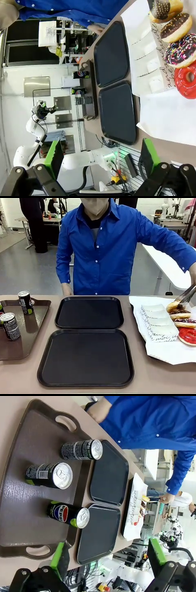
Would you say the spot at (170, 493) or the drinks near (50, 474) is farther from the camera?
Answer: spot at (170, 493)
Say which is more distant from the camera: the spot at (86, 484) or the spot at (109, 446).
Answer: spot at (109, 446)
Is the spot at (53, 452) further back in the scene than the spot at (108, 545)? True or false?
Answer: false
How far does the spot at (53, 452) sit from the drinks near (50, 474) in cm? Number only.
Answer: 15.8
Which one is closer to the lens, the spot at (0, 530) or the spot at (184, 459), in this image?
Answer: spot at (0, 530)
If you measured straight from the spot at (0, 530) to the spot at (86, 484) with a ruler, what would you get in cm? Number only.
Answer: 31.1
